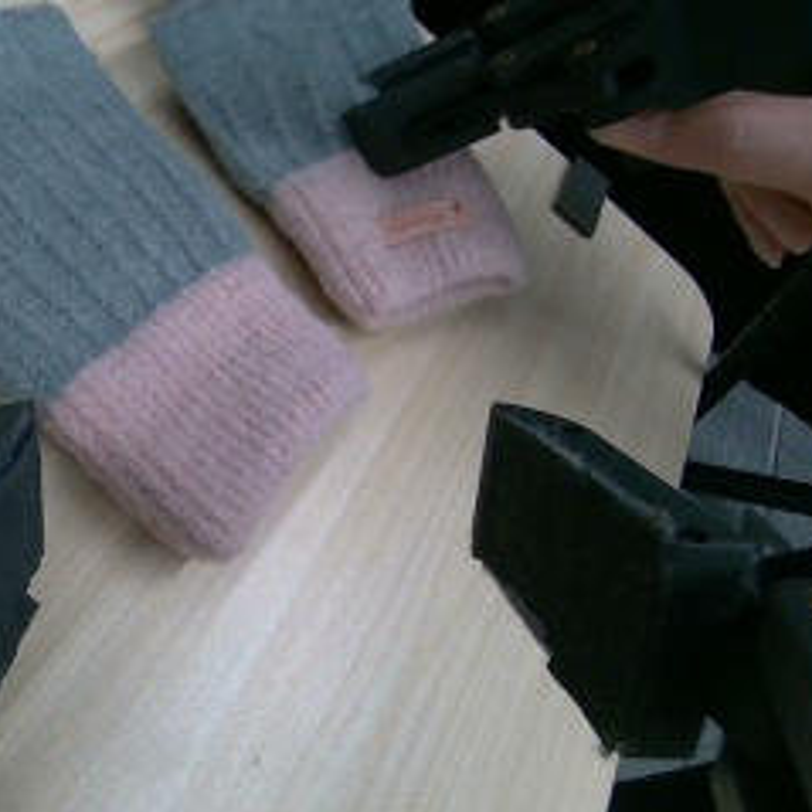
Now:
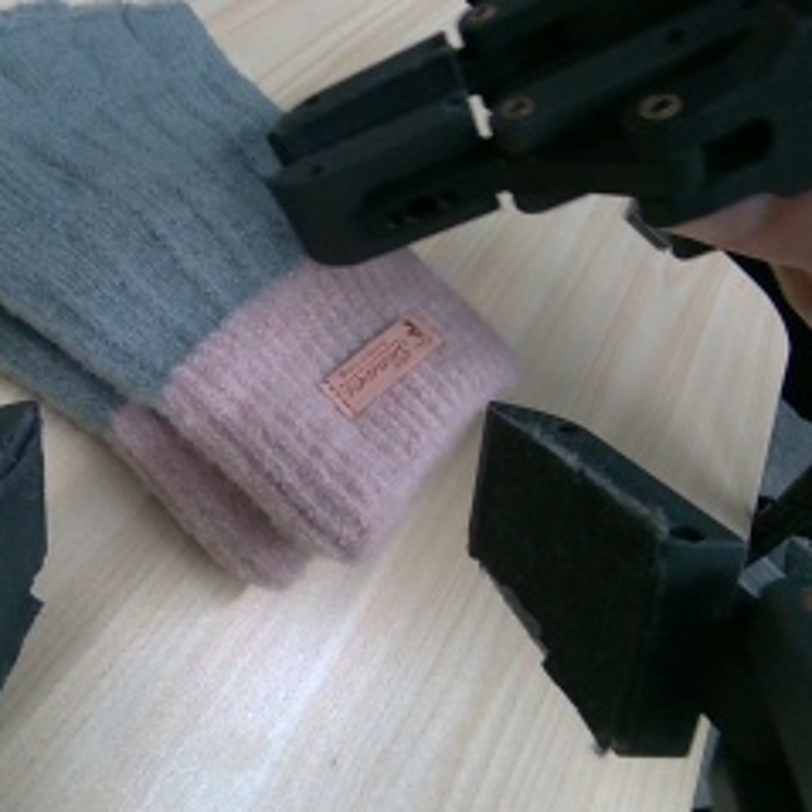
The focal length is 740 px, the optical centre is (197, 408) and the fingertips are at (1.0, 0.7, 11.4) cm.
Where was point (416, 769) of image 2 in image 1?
[339, 763]
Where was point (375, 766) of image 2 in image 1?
[298, 761]
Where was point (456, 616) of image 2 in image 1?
[381, 608]
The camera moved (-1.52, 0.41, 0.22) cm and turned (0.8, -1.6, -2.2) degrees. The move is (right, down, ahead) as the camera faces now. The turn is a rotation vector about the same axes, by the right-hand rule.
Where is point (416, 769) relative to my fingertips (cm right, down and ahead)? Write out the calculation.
Match in image 1: (339, 763)
Lens distortion: small
With the camera's turn undone = (339, 763) rotated by (-0.8, 1.6, 2.2) degrees = (347, 783)
Disparity in x = 347 - 416 = -69 px
Pixels from centre = 347 - 197 = 150 px
Depth = (focal length * move right - pixels from centre * move ahead) / disparity = (740 * (-1.52) - 150 * 0.22) / (-69) = (-1124.8 - 33) / (-69) = -1157.8 / (-69) = 16.8 cm
Right of the camera = (x - centre x) * depth / focal length = (416 - 197) * 16.8 / 740 = 5.0 cm
Down from the camera = (y - centre y) * depth / focal length = (769 - 408) * 16.8 / 740 = 8.2 cm
Offset = (right, down, depth) - fingertips = (5.0, 8.2, 16.8) - (1.0, 0.7, 11.4) = (4.0, 7.5, 5.4) cm
If I closed now, would that point be between the fingertips? no
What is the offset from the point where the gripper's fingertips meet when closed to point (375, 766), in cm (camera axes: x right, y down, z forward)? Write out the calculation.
Match in image 1: (298, 761)
Lens distortion: small
With the camera's turn undone = (298, 761) rotated by (-0.8, 1.6, 2.2) degrees = (306, 779)
Disparity in x = 306 - 375 = -69 px
Pixels from centre = 306 - 197 = 109 px
Depth = (focal length * move right - pixels from centre * move ahead) / disparity = (740 * (-1.52) - 109 * 0.22) / (-69) = (-1124.8 - 23.98) / (-69) = -1148.78 / (-69) = 16.6 cm
Right of the camera = (x - centre x) * depth / focal length = (375 - 197) * 16.6 / 740 = 4.0 cm
Down from the camera = (y - centre y) * depth / focal length = (766 - 408) * 16.6 / 740 = 8.0 cm
Offset = (right, down, depth) - fingertips = (4.0, 8.0, 16.6) - (1.0, 0.7, 11.4) = (3.0, 7.3, 5.2) cm
If I closed now, would that point be between the fingertips? no
